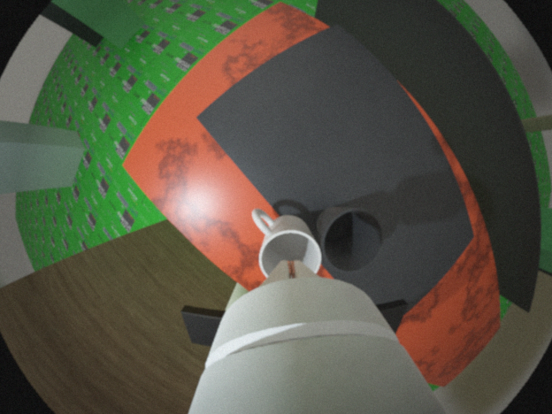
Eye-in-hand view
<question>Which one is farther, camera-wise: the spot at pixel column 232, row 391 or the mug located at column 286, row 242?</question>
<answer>the mug located at column 286, row 242</answer>
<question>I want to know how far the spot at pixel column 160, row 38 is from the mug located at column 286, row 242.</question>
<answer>about 68.4 inches</answer>
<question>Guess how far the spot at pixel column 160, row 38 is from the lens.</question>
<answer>about 33.8 inches</answer>
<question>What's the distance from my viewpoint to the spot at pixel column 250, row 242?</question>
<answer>about 13.0 inches</answer>
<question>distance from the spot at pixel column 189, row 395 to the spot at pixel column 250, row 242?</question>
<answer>about 16.9 inches</answer>
